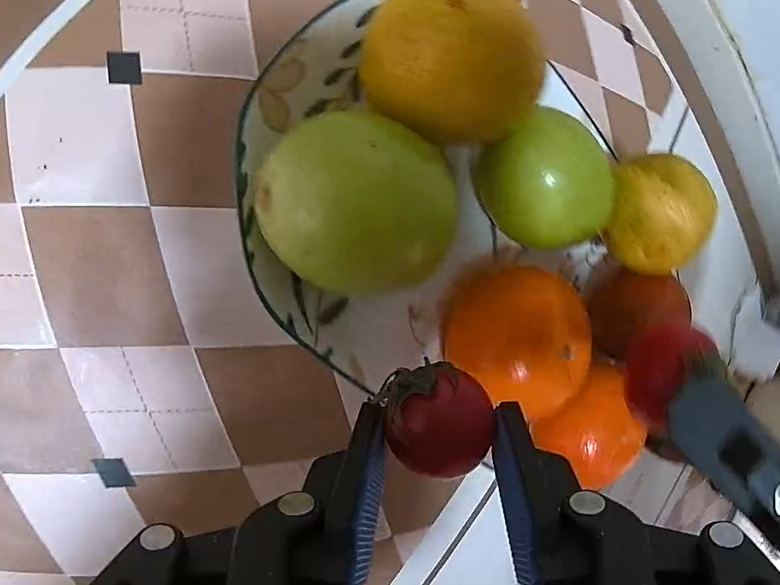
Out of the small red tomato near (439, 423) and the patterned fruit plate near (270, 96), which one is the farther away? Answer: patterned fruit plate
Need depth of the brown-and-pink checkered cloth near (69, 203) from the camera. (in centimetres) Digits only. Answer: 11.4
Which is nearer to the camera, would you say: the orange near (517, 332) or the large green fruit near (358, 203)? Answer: large green fruit
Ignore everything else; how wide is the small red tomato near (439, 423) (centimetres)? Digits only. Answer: 2.7
